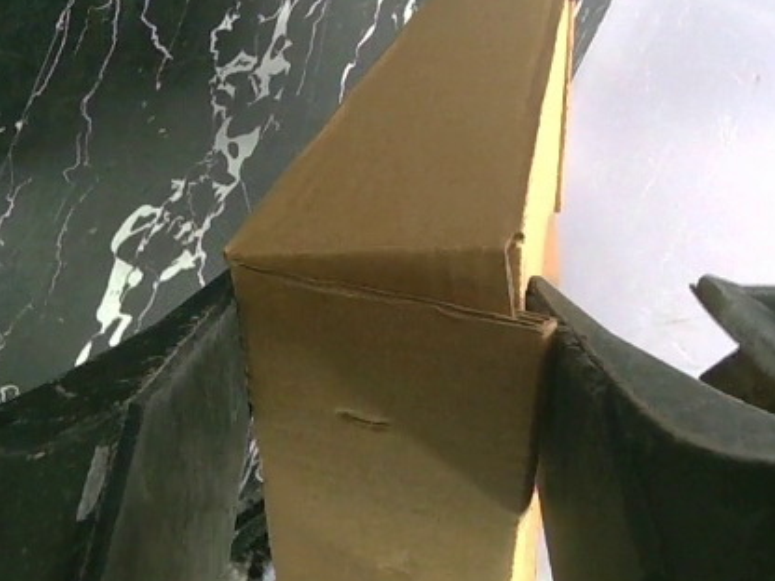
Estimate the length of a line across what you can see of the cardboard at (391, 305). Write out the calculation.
Real size ≈ 4.8 cm
Edges: (238, 295), (528, 314)
Apparent size = √((528 − 238)² + (314 − 295)²) = 291 px
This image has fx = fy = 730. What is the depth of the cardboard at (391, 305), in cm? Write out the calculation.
Distance = focal length × real size / apparent size = 730 × 4.8 / 291 = 12.0 cm
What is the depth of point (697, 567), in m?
0.061
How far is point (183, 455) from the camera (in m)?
0.092
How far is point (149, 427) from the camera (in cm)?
8.0
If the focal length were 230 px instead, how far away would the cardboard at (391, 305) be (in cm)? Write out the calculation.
Distance = focal length × real size / apparent size = 230 × 4.8 / 291 = 3.8 cm
